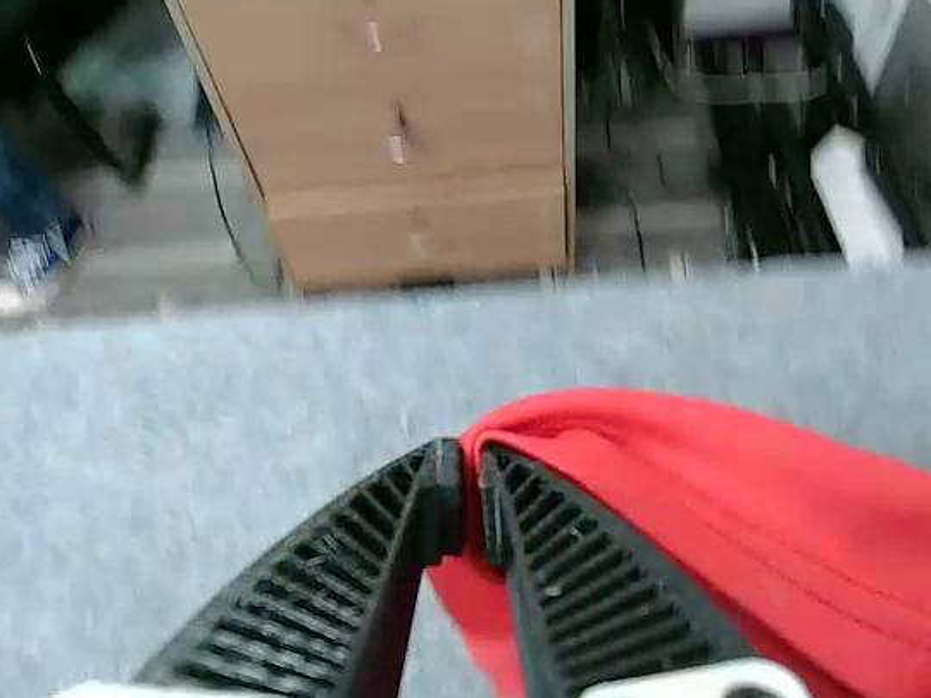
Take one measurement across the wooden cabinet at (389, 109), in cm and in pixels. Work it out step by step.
True span ≈ 51.3 cm
Edge pixels: (216, 109), (573, 109)
Apparent span = 573 − 216 = 357 px
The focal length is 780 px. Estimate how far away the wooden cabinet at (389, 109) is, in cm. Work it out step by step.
Depth = focal length × true span ÷ apparent span = 780 × 51.3 ÷ 357 = 112.1 cm
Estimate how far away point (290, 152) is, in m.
1.192
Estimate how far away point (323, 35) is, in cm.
104.4
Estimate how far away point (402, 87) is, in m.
1.107
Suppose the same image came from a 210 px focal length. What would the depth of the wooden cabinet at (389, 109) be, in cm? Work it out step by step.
Depth = focal length × true span ÷ apparent span = 210 × 51.3 ÷ 357 = 30.2 cm
